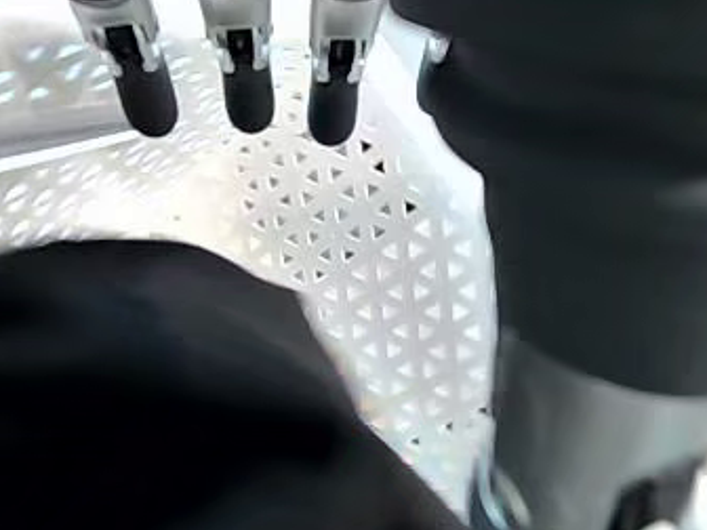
Is distance camera to the surface at (x=642, y=419) smaller than 60 millimeters?
Options: No | Yes
No
Checking: how far is the surface at (x=508, y=131) from my camera right now?
Options: 170 millimeters | 95 millimeters
95 millimeters
Quick check: how far is the surface at (x=451, y=28) from the surface at (x=609, y=299)?
Options: 126 millimeters | 85 millimeters | 58 millimeters
58 millimeters
